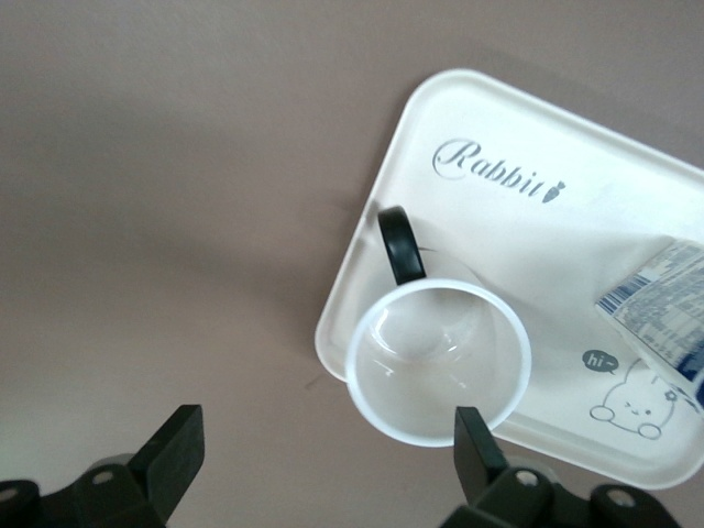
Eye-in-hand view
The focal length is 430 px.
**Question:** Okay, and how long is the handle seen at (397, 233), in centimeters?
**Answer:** Maybe 4 cm.

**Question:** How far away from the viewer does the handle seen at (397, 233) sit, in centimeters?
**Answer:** Somewhere near 22 cm.

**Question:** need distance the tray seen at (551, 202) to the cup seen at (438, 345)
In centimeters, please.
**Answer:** About 12 cm.

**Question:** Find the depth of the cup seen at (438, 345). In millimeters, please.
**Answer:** Around 308 mm.

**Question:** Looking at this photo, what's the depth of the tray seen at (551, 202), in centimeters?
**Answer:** 28 cm.

